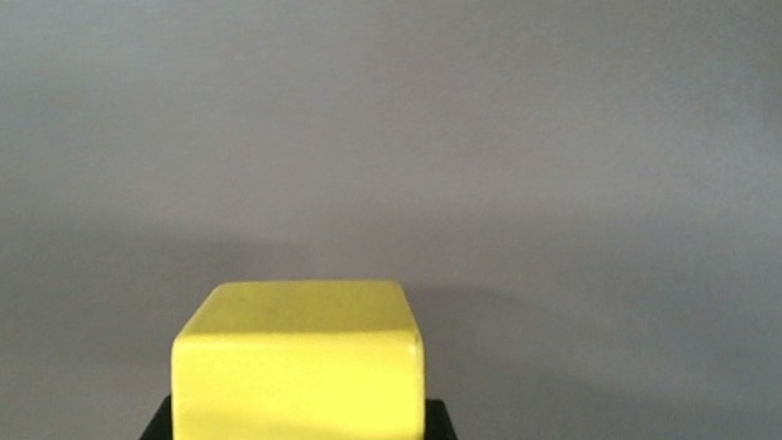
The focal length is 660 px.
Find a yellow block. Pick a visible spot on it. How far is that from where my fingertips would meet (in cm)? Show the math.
Where the fingertips would meet: pixel (309, 435), depth ~ 16.4 cm
Yellow block: pixel (298, 375), depth ~ 13.0 cm
Ahead = object depth - fingertip depth = 13.0 - 16.4 = -3.4 cm
Right of the fingertips ~ 0.0 cm
Down from the fingertips ~ -2.4 cm
Distance = sqrt(ahead**2 + right**2 + down**2) = sqrt((-3.4)**2 + 0.0**2 + (-2.4)**2) = 4.2 cm
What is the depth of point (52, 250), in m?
0.239
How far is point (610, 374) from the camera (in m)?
0.234
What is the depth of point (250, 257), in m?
0.235
